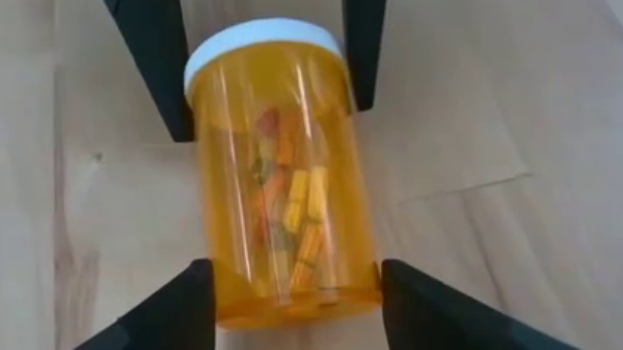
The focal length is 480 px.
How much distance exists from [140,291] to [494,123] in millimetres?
112

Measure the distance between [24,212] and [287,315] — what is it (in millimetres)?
96

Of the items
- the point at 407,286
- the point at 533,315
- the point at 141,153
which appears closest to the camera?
the point at 407,286

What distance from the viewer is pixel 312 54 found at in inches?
4.37

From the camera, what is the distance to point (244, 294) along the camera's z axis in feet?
0.309

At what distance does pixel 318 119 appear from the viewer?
10.7 cm

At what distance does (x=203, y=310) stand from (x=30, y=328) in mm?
71

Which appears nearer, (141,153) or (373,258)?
(373,258)

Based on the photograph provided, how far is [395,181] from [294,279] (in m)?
0.056

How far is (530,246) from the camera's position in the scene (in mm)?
130

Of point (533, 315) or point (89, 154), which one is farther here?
point (89, 154)

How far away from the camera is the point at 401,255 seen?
0.425 feet

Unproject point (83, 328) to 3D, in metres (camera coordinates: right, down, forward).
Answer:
(-0.062, 0.042, 0.123)

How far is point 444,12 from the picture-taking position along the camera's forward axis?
0.166 metres

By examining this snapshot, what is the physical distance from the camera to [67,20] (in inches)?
6.81

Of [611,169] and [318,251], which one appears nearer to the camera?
[318,251]

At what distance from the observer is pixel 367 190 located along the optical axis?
0.138 m

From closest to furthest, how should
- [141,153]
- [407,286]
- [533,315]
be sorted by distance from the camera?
[407,286] < [533,315] < [141,153]

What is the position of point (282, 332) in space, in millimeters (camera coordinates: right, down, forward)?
(-8, 41, 121)

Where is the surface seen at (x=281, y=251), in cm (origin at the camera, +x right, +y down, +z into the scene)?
(-0.6, 1.5, 9.5)

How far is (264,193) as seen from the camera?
100 millimetres

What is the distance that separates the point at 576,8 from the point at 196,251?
141 millimetres

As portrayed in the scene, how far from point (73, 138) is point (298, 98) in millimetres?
86
